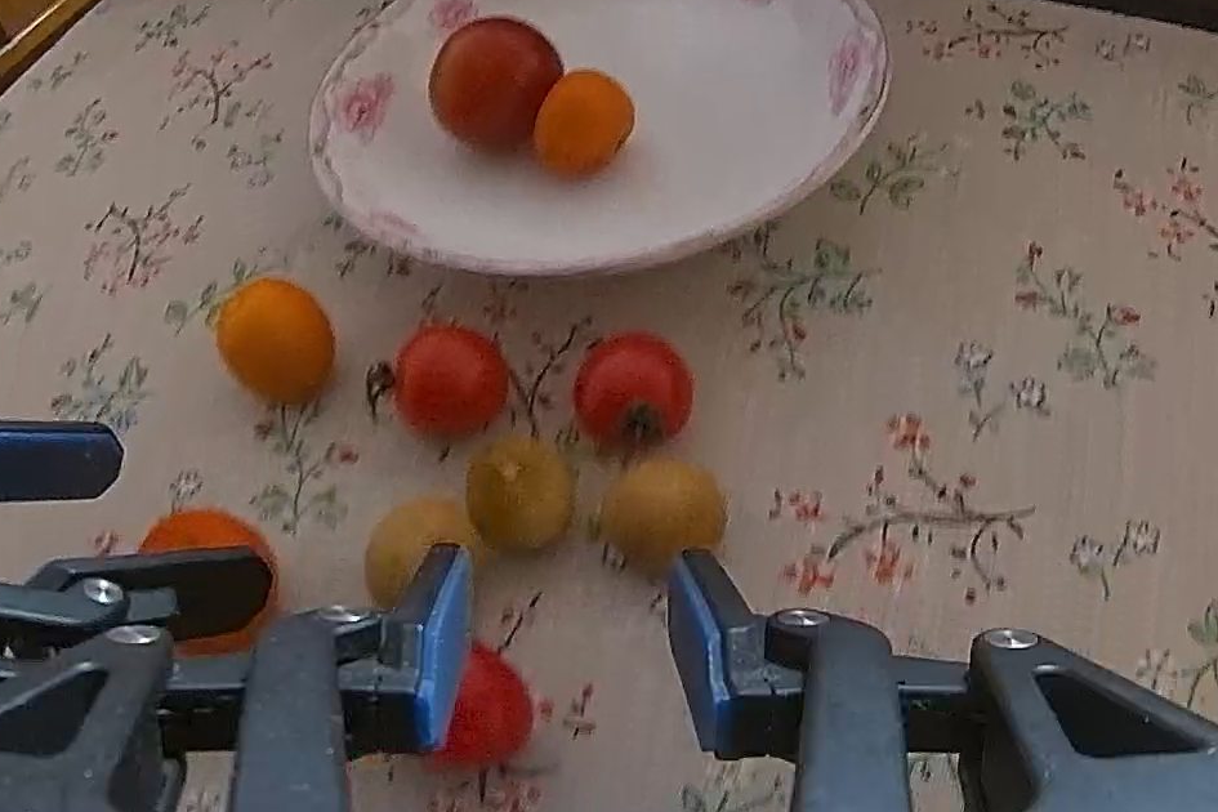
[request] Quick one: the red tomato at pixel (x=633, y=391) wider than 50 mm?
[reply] no
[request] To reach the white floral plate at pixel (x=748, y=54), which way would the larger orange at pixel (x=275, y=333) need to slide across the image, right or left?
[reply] right
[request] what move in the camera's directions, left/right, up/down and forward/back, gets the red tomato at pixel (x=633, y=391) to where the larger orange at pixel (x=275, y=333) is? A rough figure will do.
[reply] left: 93 mm, then up: 14 mm, then forward: 26 mm
